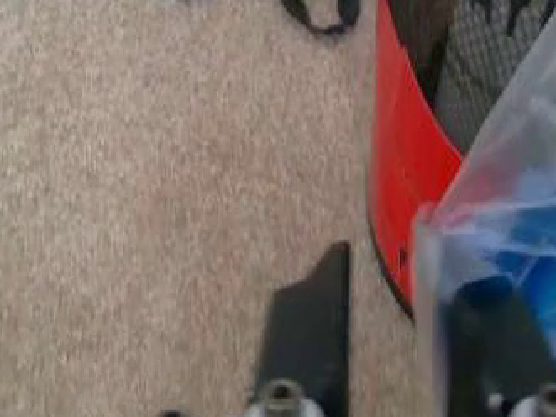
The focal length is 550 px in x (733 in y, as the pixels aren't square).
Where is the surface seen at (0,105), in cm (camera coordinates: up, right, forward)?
(5.3, -19.2, 41.6)

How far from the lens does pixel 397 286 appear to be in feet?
1.105

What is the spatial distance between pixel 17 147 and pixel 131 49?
0.095m

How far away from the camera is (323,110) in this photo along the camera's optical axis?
15.97 inches

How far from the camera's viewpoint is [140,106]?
41.2cm

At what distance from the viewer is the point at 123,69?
42.5 cm

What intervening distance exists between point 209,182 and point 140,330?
8.9 cm

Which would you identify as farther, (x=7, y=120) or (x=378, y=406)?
(x=7, y=120)

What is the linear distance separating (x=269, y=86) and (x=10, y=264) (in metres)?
0.195

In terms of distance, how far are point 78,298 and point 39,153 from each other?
89 mm

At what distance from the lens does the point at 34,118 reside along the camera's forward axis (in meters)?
0.412

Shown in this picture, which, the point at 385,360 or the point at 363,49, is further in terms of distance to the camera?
the point at 363,49

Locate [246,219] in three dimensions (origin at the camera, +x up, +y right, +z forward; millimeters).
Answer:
(-6, -20, 378)

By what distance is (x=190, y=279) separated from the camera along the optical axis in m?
0.364

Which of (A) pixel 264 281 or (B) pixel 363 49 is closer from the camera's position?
(A) pixel 264 281

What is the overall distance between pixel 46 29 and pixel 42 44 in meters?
0.010

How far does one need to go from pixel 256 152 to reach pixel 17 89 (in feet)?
0.570

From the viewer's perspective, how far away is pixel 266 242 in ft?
1.220

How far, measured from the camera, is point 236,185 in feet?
1.271

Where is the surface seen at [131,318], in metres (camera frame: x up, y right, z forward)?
(-0.053, -0.091, 0.356)

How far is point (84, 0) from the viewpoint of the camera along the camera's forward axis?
448mm
